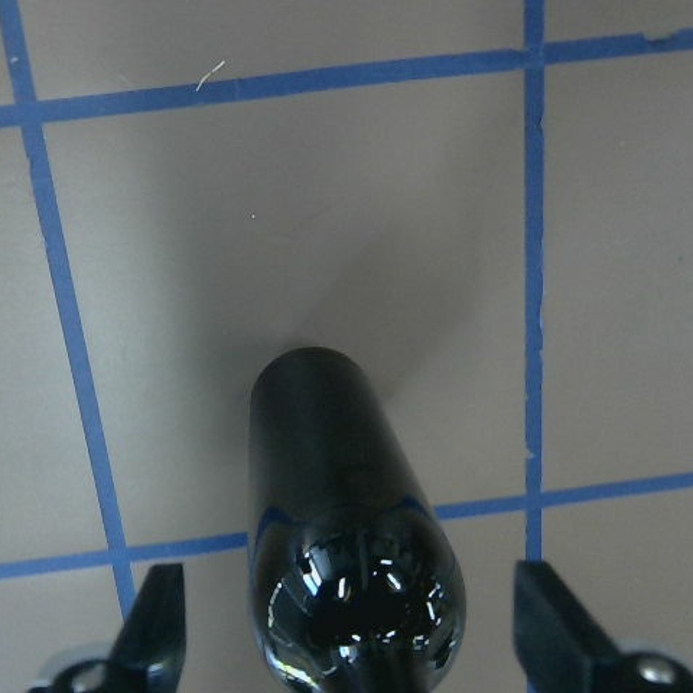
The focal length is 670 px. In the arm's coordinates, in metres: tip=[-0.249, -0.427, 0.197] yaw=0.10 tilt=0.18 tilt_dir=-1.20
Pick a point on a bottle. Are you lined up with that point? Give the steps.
Bottle: pixel (355, 581)
Where the gripper would land: (331, 519)
Error right in the image: about 0.005 m
Error up in the image: about -0.010 m
Image right, in the arm's axes = (cos(yaw), sin(yaw)) = (cos(0.10), sin(0.10)) = (0.995, 0.100)
Image up, in the arm's axes = (-sin(yaw), cos(yaw)) = (-0.100, 0.995)
Move = error right * image right + error up * image up = 0.005 * (0.995, 0.100) + (-0.010) * (-0.100, 0.995) = (0.006, -0.009) m
Target = tip + move = (-0.249, -0.427) + (0.006, -0.009) = (-0.243, -0.436) m
Distance to move = sqrt(0.006^2 + (-0.009)^2) = 0.011 m
Lined up (within 0.02 m)? 0.011 < 0.02, so yes
